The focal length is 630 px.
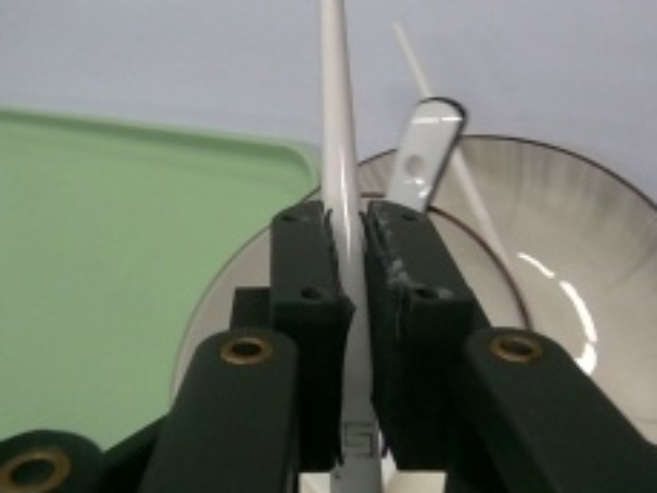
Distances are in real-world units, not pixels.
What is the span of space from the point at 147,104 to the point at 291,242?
1.118ft

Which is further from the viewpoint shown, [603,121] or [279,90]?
[279,90]

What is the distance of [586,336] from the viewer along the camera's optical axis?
0.708 feet

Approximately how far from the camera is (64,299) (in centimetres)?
35.6

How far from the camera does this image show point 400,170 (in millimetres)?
185

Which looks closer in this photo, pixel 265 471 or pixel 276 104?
pixel 265 471

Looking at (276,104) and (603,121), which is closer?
(603,121)

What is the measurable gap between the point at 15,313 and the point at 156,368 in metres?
0.13

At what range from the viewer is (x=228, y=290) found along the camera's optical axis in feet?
0.69

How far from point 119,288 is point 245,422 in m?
0.29

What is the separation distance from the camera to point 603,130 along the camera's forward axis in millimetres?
254

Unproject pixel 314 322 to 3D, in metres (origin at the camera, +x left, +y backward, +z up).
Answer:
(0.002, -0.081, -0.010)

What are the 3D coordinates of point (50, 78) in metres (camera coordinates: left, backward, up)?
(0.217, -0.486, 0.131)

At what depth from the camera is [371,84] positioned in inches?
12.72

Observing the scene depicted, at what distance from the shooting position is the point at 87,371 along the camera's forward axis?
12.64 inches

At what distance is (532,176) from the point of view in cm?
23.5

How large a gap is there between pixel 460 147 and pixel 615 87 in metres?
0.07

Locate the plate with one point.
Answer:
(655,310)
